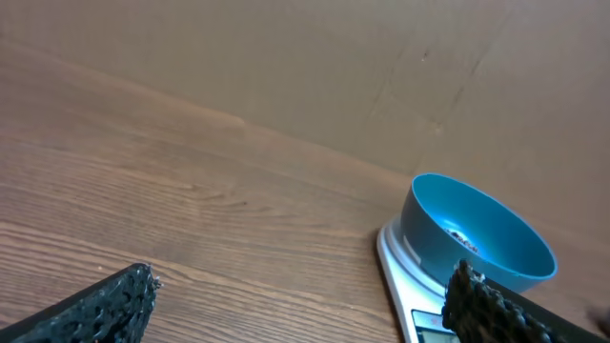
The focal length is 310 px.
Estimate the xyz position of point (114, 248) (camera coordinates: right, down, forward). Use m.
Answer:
(-0.170, 0.067, 0.272)

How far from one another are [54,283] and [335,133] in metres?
0.491

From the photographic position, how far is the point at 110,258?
0.861ft

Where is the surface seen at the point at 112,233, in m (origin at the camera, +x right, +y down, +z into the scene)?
(-0.178, 0.057, 0.284)

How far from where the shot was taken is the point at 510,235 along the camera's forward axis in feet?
1.276

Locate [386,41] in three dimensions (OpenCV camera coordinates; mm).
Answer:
(141, -230, 540)

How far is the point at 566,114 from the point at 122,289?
795 millimetres

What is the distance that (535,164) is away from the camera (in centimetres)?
67.0

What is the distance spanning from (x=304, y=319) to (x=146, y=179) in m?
0.237

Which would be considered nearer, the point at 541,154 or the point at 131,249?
the point at 131,249

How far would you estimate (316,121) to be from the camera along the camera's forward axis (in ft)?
2.001

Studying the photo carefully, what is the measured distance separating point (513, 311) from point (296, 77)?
0.543 m

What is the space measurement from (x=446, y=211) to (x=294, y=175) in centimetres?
22.7

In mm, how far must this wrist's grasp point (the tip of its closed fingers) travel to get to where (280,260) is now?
244

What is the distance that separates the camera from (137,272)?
0.087 metres

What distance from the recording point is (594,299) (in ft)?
1.637

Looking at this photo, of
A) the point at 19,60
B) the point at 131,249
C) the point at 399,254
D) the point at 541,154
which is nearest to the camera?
the point at 131,249

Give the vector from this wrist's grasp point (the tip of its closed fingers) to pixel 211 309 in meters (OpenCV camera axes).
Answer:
(-0.078, 0.080, 0.162)

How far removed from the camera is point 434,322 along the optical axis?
305 mm

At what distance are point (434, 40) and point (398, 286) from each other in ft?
1.417

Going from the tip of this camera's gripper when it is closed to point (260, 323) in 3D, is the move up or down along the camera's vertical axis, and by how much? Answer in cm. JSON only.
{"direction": "down", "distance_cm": 9.5}

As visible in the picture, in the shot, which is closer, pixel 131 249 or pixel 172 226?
pixel 131 249

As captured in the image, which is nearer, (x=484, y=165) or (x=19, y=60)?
(x=19, y=60)

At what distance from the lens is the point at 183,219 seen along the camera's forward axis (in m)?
0.329

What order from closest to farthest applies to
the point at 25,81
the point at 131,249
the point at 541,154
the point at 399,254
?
the point at 131,249
the point at 399,254
the point at 25,81
the point at 541,154

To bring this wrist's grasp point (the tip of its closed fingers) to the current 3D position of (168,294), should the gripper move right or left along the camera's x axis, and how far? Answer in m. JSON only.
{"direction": "left", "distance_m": 0.113}

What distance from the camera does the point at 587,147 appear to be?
2.136 ft
